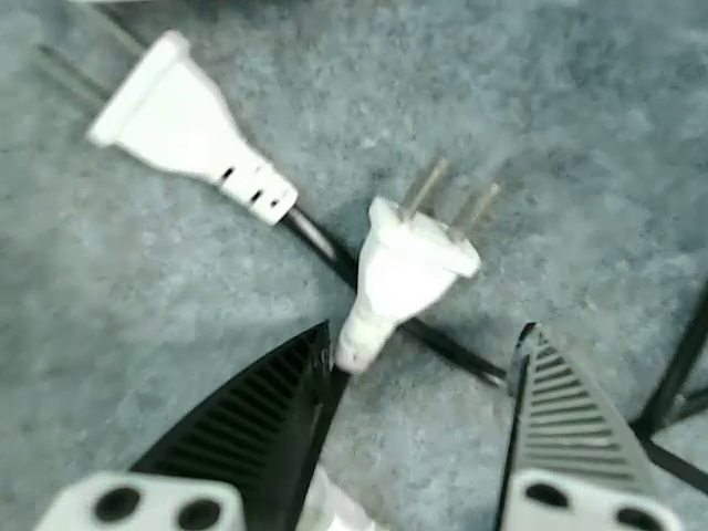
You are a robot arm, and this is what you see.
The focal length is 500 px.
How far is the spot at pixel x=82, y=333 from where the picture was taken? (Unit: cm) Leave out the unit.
12.3
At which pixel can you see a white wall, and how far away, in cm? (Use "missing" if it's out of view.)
missing
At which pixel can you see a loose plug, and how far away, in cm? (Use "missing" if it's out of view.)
x=409, y=267, 10.0 centimetres
